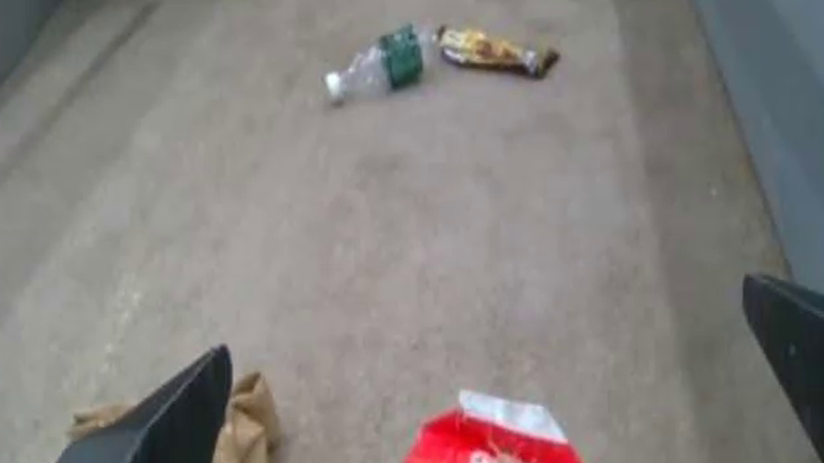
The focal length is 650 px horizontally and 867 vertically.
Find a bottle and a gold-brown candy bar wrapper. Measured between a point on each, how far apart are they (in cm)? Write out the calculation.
Bottle: at (393, 63), depth ≈ 96.9 cm
Gold-brown candy bar wrapper: at (464, 46), depth ≈ 101.7 cm
Gap in the image plane ≈ 11.2 cm
Depth gap = 101.7 − 96.9 = 4.8 cm
Straight-line distance = √(gap in the image plane² + depth gap²) = √(11.2² + 4.8²) = 12.2 cm
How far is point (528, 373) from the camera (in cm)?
60.5
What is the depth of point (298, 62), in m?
1.101
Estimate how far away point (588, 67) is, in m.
0.967
